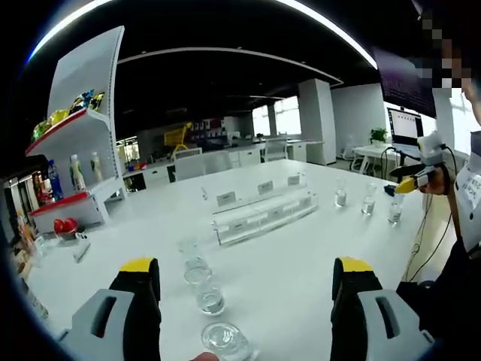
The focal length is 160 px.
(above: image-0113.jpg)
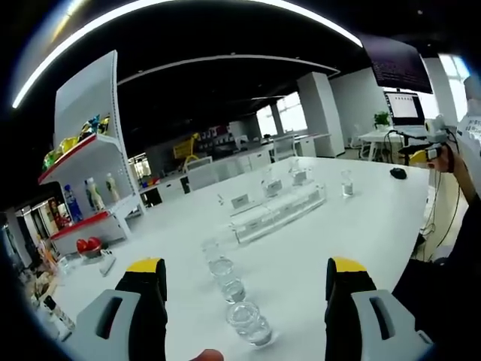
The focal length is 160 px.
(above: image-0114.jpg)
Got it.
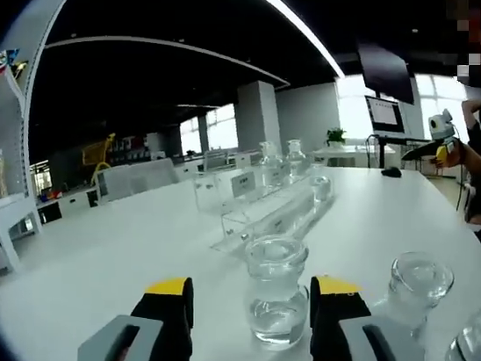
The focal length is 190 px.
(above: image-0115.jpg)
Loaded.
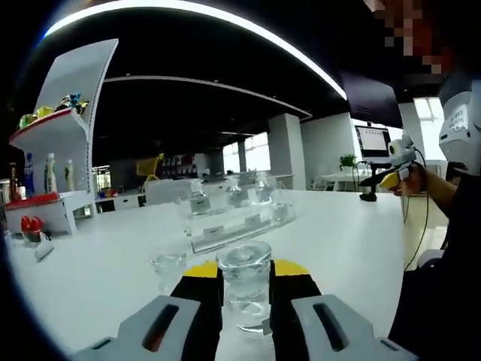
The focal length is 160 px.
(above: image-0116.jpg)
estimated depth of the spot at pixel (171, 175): 486.9 centimetres
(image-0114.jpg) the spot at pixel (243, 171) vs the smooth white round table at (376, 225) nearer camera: the smooth white round table at (376, 225)
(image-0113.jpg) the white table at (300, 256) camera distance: 30.6 centimetres
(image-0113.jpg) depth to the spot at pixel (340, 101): 415.3 centimetres
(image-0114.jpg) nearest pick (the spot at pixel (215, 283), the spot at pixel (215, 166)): the spot at pixel (215, 283)
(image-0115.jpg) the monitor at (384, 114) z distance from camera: 84.5 centimetres
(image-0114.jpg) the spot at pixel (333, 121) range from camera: 379.5 centimetres
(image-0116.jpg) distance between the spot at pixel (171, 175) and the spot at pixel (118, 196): 314.3 centimetres
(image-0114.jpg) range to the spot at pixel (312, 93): 369.9 centimetres
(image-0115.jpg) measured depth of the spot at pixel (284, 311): 9.2 centimetres
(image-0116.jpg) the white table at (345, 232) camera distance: 32.6 centimetres
